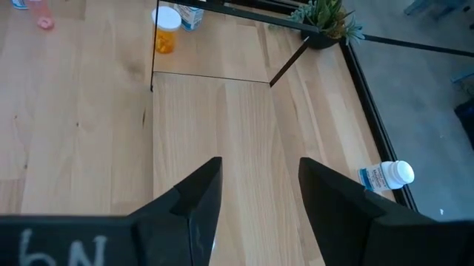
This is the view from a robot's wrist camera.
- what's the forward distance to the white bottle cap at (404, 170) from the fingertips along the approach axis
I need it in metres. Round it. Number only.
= 0.27
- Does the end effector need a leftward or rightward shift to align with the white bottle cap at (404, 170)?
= right
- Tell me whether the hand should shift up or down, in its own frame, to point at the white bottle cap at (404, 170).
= down
